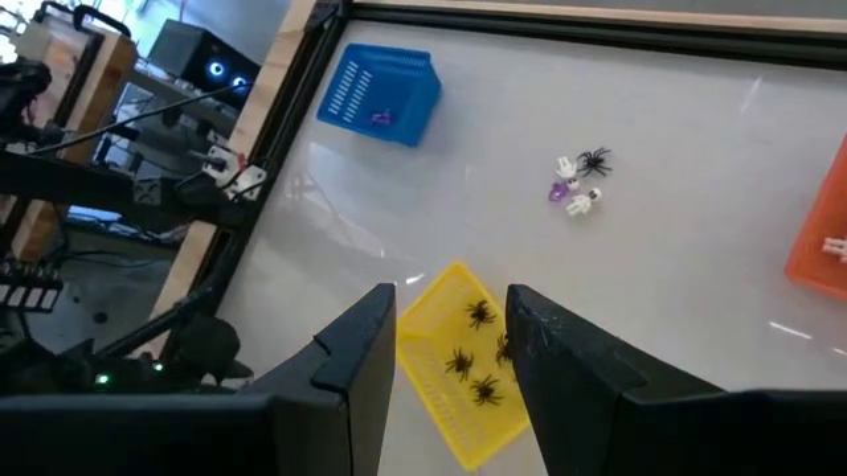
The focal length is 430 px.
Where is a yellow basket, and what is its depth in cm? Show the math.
Pixel: (481, 427)
Edges: (424, 292), (510, 439)
Apparent size = sqrt((510 - 424)^2 + (439 - 292)^2) = 170 px
Physical size ≈ 15.1 cm
Distance = focal length * physical size / apparent size = 430 * 15.1 / 170 = 38.2 cm
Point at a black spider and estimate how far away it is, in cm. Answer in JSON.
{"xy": [459, 364], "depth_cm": 44.3}
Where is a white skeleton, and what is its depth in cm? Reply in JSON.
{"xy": [580, 204], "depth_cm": 40.6}
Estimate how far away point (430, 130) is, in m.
0.539
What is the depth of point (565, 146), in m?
0.437
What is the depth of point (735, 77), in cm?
36.7
